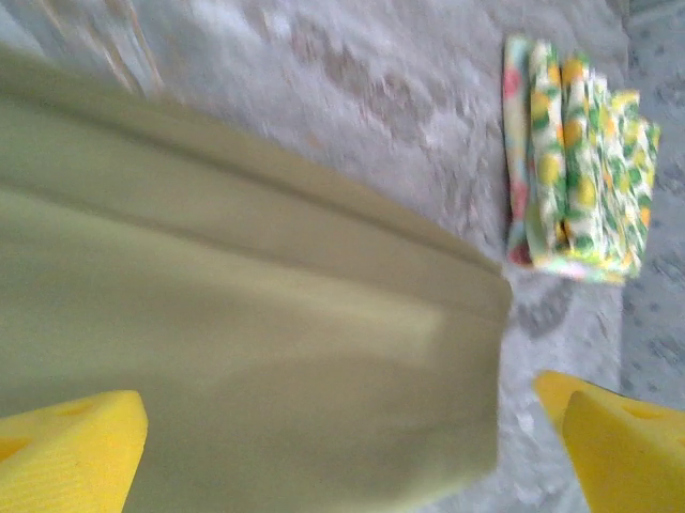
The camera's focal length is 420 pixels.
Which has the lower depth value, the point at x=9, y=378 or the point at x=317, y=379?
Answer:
the point at x=9, y=378
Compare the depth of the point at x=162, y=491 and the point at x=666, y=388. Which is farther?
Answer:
the point at x=666, y=388
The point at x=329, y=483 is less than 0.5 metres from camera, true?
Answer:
yep
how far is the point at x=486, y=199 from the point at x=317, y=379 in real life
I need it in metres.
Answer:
0.207 metres
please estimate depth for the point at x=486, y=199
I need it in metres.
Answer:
0.353 metres
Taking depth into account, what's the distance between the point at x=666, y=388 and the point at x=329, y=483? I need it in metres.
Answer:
0.540 metres
